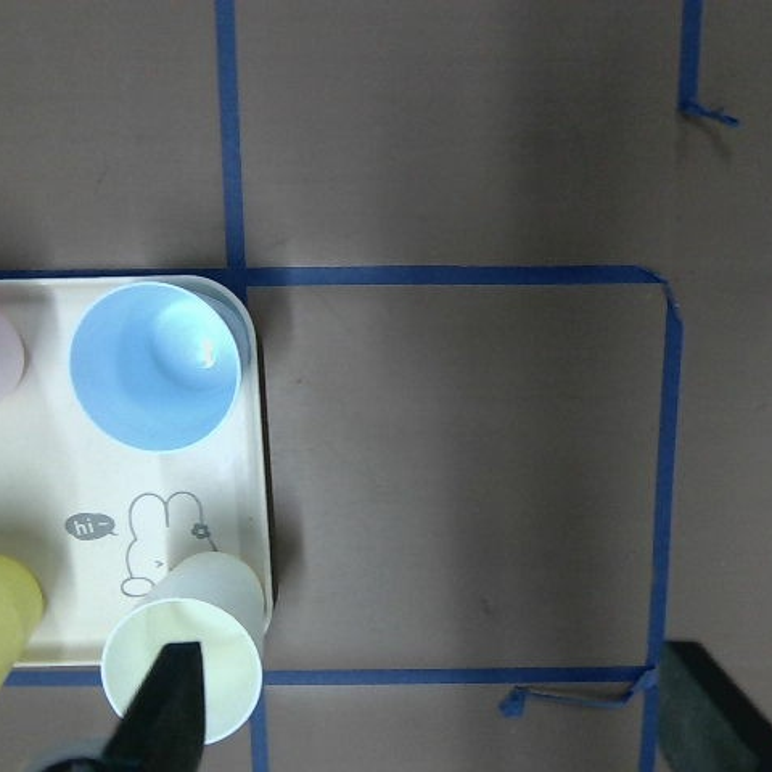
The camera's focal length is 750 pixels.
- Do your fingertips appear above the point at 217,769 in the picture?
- yes
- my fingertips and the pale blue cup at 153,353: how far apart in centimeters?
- 29.5 cm
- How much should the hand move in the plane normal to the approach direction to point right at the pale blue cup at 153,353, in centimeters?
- left 13.9 cm and up 4.9 cm
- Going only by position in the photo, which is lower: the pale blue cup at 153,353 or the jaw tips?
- the jaw tips
